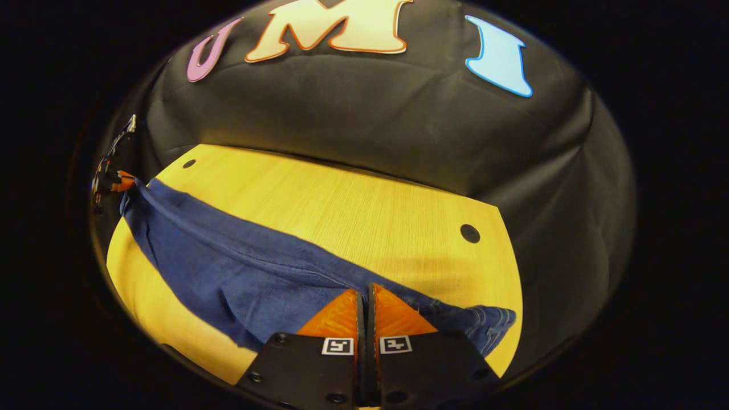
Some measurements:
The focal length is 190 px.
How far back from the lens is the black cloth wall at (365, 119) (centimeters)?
28.7
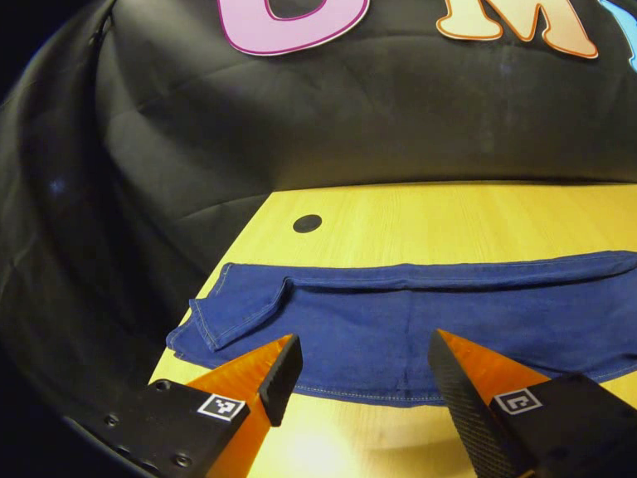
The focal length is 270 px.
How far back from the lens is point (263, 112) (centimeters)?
43.6
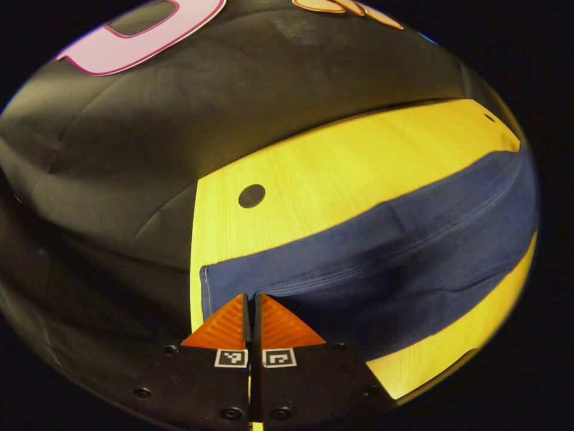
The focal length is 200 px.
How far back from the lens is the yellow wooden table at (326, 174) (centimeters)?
30.6
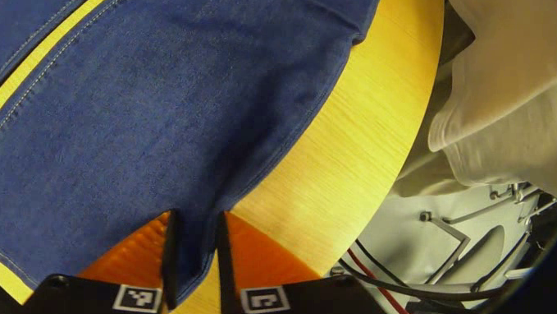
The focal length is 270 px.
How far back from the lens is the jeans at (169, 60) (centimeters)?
14.1
